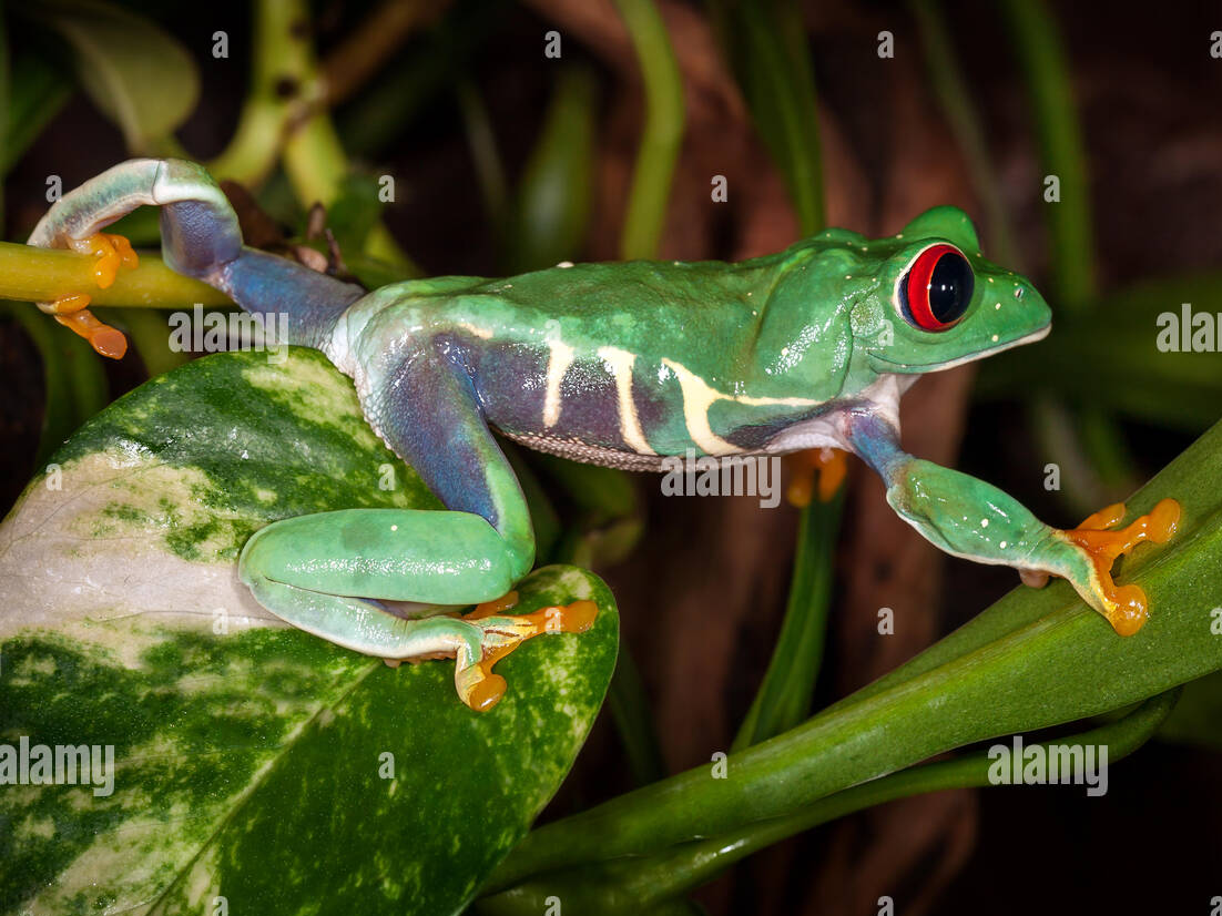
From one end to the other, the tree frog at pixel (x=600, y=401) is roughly 9.6 centimetres.
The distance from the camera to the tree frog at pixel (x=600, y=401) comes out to 14.5 centimetres.
